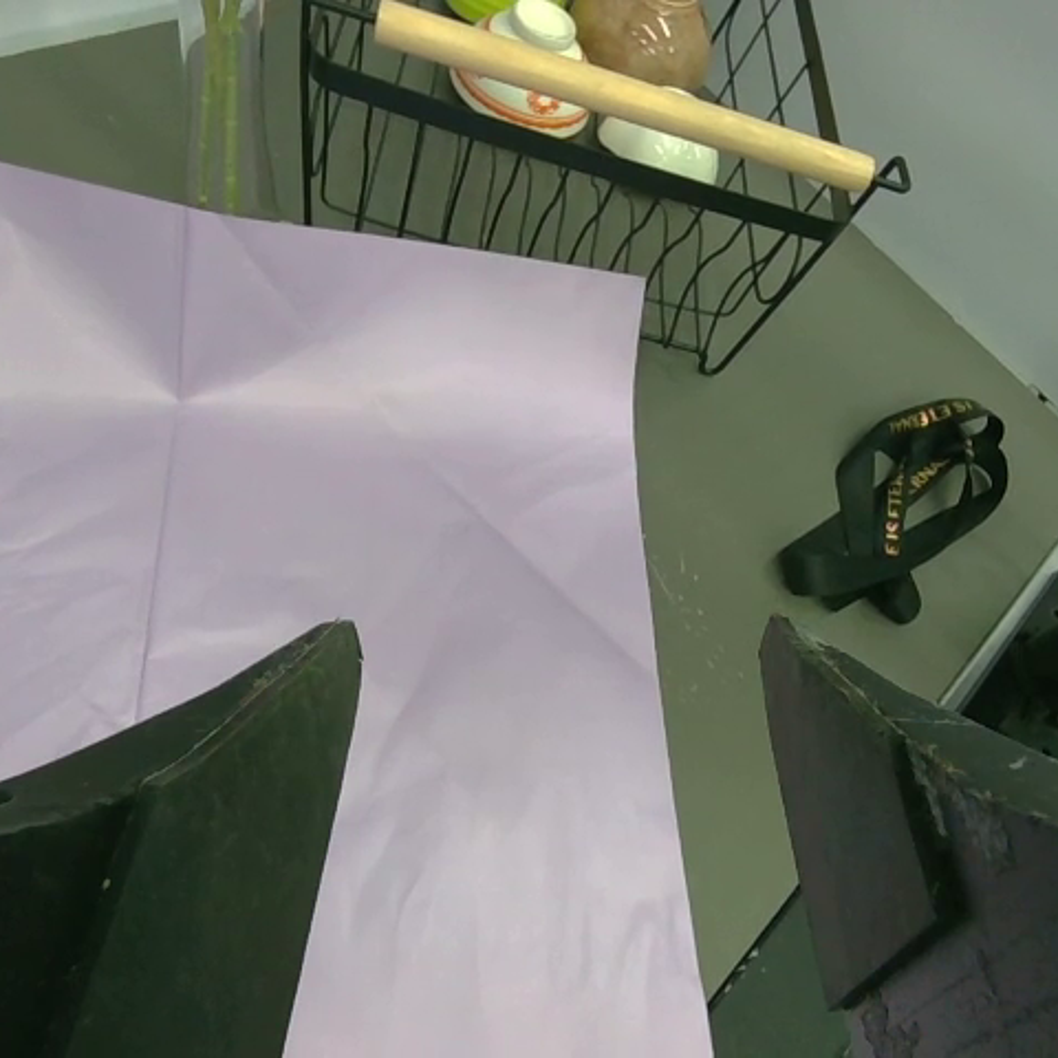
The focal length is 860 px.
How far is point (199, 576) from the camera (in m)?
0.434
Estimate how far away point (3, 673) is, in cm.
38.6
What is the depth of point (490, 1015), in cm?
38.3
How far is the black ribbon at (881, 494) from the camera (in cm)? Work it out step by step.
True span ≈ 9.2 cm
Edges: (841, 465), (949, 545)
Apparent span = √((949 − 841)² + (545 − 465)²) = 134 px
Distance = focal length × true span ÷ apparent span = 860 × 9.2 ÷ 134 = 59.0 cm
